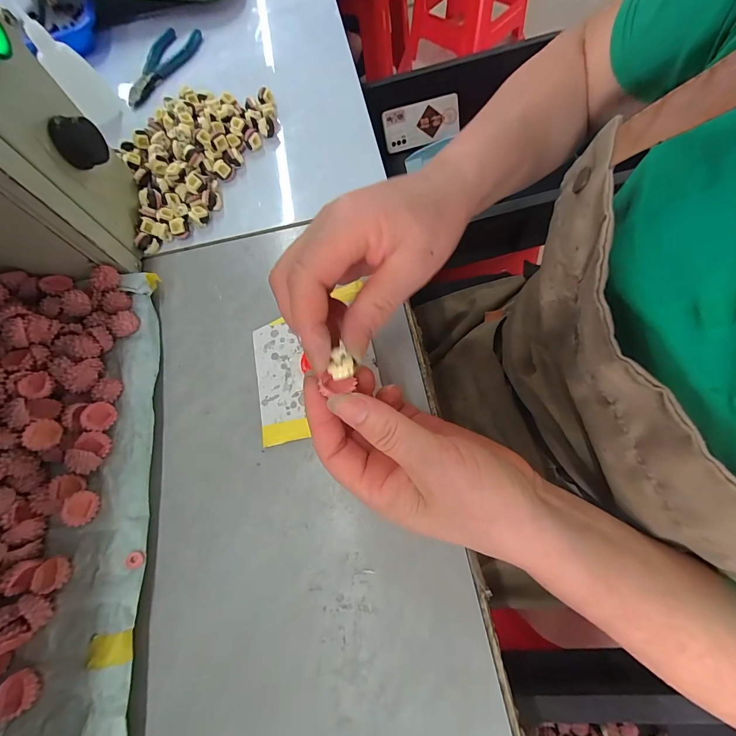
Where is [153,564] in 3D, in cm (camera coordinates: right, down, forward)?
(-13.7, 12.5, 21.8)

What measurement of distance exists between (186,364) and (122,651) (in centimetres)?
17.8

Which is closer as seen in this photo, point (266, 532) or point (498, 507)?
point (498, 507)

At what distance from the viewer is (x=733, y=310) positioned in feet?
0.509

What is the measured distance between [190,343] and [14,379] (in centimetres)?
10.8

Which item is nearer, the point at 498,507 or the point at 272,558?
the point at 498,507

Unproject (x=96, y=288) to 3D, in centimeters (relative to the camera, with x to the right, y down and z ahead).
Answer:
(-21.0, -6.2, 26.4)

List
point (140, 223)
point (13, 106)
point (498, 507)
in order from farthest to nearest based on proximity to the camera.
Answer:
point (140, 223)
point (13, 106)
point (498, 507)

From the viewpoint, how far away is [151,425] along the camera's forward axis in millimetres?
243

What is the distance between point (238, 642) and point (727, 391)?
0.297m

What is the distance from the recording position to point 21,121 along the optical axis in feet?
0.698

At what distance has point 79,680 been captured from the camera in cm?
18.8

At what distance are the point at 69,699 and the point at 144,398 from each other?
17.0 cm

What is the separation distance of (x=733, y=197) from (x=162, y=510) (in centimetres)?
35.3

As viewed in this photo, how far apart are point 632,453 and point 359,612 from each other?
0.178m

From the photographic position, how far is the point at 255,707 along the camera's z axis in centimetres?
19.6

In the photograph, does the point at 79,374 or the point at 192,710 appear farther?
the point at 79,374

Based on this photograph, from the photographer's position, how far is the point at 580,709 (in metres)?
0.317

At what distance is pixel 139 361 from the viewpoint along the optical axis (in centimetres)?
25.7

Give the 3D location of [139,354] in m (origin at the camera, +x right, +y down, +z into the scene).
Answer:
(-0.173, -0.010, 0.259)

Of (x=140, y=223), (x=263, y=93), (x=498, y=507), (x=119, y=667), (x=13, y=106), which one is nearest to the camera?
(x=498, y=507)

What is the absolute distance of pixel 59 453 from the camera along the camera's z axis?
22.8cm

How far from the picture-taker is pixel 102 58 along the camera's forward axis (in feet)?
1.372
